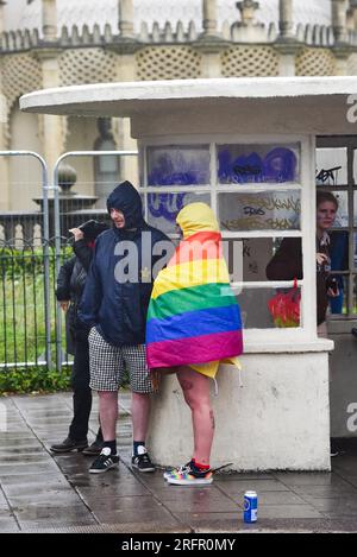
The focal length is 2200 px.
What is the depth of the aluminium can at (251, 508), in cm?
1183.4
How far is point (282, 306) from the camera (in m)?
14.434
